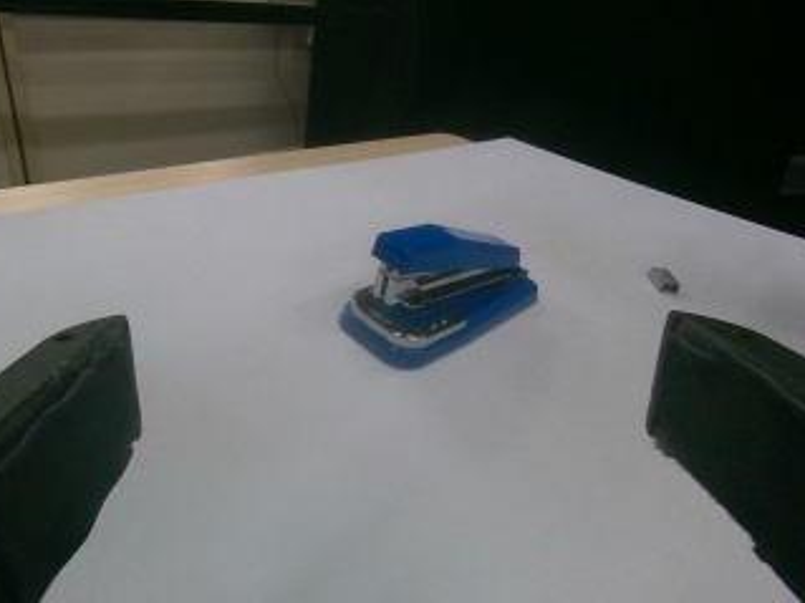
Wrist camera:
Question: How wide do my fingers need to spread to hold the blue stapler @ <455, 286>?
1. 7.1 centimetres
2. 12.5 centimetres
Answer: 1

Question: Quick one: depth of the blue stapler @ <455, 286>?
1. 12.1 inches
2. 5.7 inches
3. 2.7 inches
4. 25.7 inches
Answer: 1

